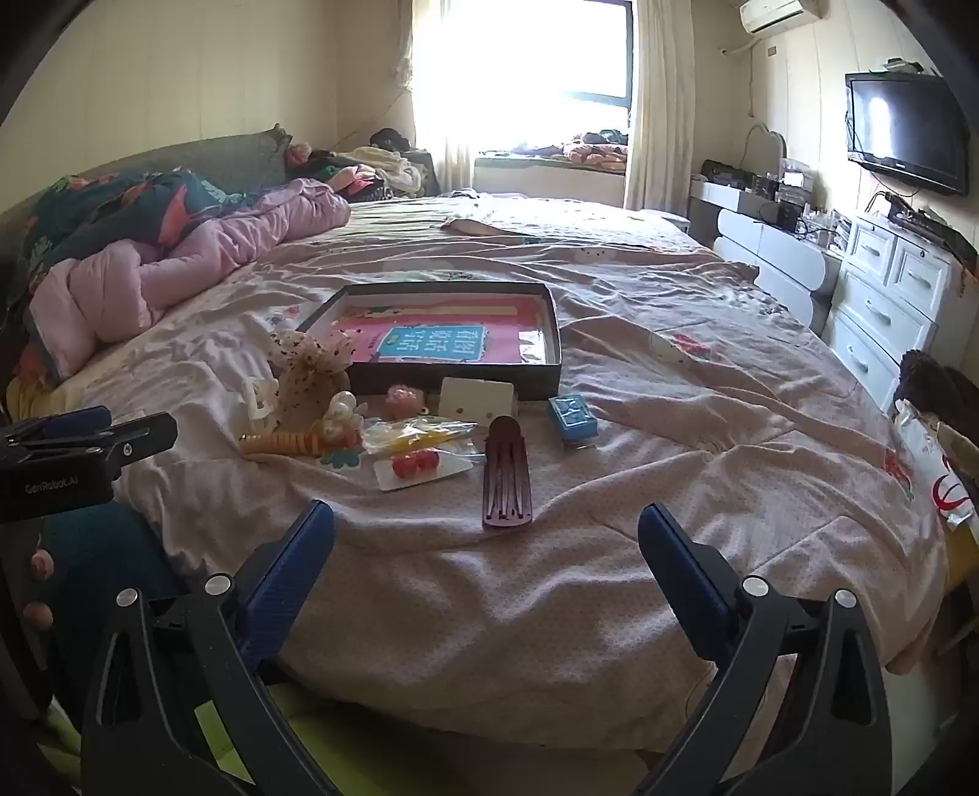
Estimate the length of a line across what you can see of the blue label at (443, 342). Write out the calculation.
Physical size ≈ 12.5 cm
Edges: (381, 341), (484, 344)
Size in the image = √((484 - 381)² + (344 - 341)²) = 103 px
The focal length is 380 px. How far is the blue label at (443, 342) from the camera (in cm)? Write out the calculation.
Distance = focal length × physical size / size in the image = 380 × 12.5 / 103 = 46.1 cm
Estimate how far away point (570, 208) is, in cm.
143.2
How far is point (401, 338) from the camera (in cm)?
44.7
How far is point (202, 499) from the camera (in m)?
0.239
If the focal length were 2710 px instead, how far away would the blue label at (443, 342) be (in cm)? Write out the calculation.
Distance = focal length × physical size / size in the image = 2710 × 12.5 / 103 = 328.9 cm
